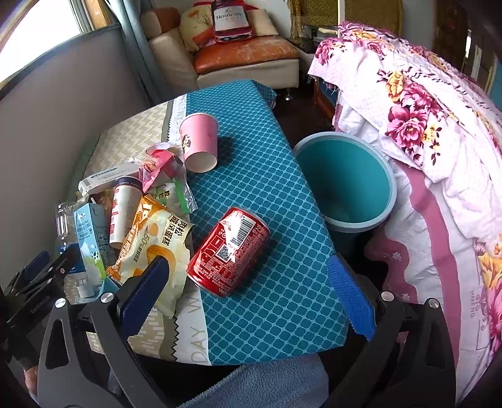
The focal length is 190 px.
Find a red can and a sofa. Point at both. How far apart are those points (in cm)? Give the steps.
Red can: at (229, 251), depth ≈ 19.2 cm
Sofa: at (238, 56), depth ≈ 89.9 cm
Difference in the image plane ≈ 90.7 cm
Depth difference = 89.9 - 19.2 = 70.7 cm
Distance = √(difference in the image plane² + depth difference²) = √(90.7² + 70.7²) = 115.0 cm
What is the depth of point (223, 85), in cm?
48.5
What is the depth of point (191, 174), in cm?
32.3
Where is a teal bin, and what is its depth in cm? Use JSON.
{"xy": [345, 179], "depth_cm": 47.7}
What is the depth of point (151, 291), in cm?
8.4
